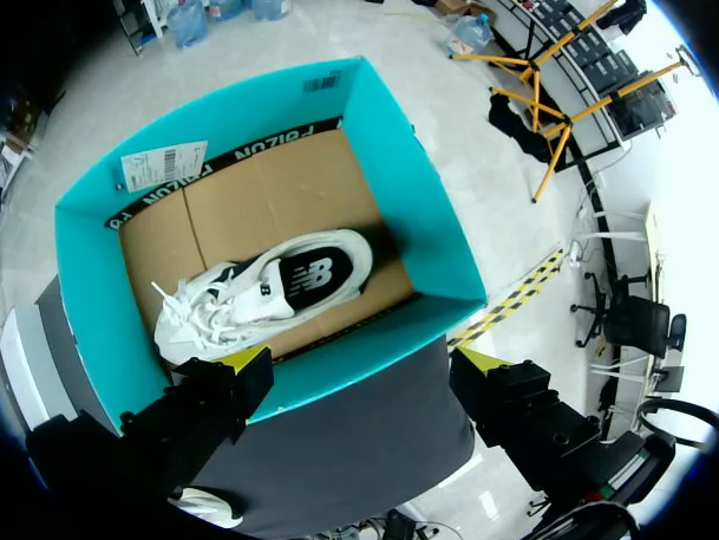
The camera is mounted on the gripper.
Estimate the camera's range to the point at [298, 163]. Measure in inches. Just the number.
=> 12.7
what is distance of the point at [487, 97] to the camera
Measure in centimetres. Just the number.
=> 140.5
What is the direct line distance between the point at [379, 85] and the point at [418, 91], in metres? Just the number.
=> 1.480
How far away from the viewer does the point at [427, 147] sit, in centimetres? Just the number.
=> 125.7
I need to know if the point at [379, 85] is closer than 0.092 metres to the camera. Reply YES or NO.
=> NO
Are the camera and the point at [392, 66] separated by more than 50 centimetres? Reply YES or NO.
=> YES
